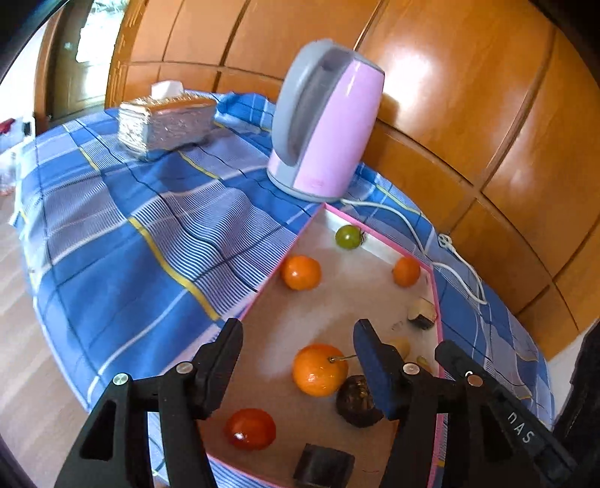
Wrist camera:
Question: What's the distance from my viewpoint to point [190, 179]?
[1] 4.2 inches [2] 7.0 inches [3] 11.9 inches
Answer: 3

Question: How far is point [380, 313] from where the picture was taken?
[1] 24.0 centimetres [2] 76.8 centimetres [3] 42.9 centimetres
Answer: 1

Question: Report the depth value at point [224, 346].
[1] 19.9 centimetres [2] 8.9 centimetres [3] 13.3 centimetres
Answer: 2

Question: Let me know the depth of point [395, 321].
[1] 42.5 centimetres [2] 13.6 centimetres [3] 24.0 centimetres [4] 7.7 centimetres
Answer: 3

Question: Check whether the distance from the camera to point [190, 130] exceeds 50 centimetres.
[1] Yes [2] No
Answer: 2

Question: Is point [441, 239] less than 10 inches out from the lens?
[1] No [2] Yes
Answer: 1

